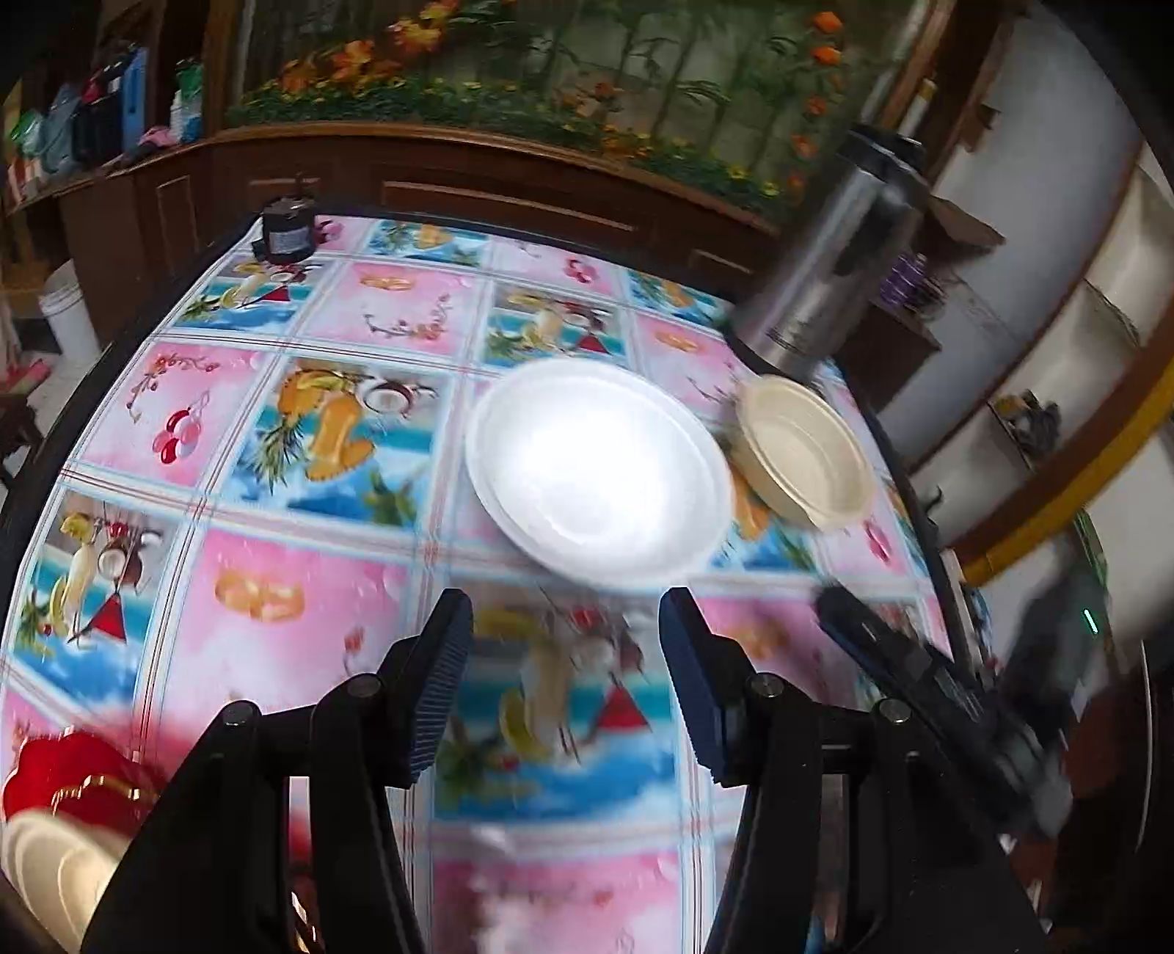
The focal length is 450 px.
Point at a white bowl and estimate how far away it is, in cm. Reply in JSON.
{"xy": [599, 470], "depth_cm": 28.7}
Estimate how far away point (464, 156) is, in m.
0.860
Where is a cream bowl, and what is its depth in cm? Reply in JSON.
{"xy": [804, 452], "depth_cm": 37.6}
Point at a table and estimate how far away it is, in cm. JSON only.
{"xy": [243, 588], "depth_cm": 18.5}
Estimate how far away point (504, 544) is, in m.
0.249
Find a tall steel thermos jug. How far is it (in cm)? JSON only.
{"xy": [830, 279], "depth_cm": 35.4}
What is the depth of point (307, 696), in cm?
16.9
